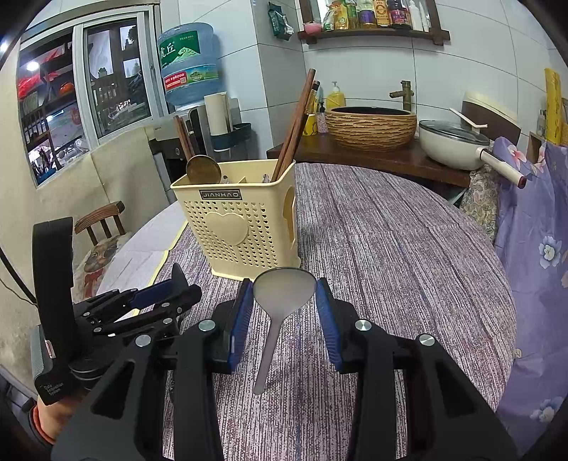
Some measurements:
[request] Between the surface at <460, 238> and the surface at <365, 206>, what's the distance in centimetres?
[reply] About 21.0 cm.
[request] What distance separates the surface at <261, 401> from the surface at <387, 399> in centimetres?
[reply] About 18.3 cm.
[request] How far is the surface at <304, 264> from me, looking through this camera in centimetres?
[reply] About 32.2 cm.
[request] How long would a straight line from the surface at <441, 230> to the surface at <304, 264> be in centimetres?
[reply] About 26.5 cm.
